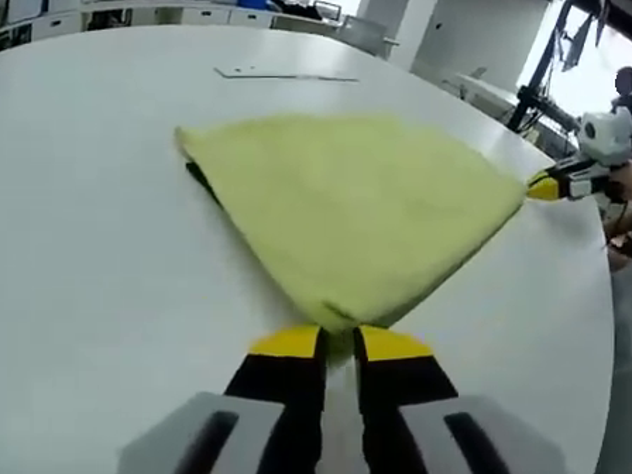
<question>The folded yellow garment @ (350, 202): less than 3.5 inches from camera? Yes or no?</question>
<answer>no</answer>
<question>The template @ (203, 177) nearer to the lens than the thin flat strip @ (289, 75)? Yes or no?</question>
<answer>yes</answer>
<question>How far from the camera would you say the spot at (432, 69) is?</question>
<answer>169 inches from the camera.</answer>
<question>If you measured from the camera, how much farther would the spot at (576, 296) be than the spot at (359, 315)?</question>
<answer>2 inches more distance.</answer>
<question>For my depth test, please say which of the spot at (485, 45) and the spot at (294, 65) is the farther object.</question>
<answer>The farther one is the spot at (485, 45).</answer>
